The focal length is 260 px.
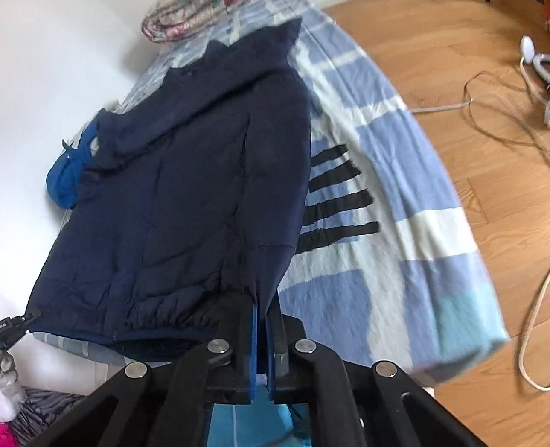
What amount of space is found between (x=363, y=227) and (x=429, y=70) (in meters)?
0.785

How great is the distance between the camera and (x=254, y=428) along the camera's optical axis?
0.374 m

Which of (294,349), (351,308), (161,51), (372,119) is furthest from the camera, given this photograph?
(161,51)

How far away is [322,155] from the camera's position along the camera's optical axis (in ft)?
0.892

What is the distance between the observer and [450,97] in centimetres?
56.1

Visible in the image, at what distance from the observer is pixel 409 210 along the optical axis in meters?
0.197

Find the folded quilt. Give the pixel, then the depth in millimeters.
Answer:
(206, 18), 946 millimeters

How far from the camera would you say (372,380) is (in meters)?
0.064

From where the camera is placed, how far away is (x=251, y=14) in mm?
751

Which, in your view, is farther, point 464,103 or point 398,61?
point 398,61

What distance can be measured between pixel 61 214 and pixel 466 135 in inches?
50.78

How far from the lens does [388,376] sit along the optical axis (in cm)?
6.3

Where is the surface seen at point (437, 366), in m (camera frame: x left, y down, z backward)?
(-0.116, 0.099, -0.138)

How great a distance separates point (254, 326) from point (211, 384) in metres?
0.030

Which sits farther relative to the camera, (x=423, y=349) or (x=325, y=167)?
(x=325, y=167)

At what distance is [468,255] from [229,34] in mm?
909

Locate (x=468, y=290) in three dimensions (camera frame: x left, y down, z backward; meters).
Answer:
(-0.140, 0.048, -0.147)

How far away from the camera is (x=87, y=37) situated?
90.0 centimetres
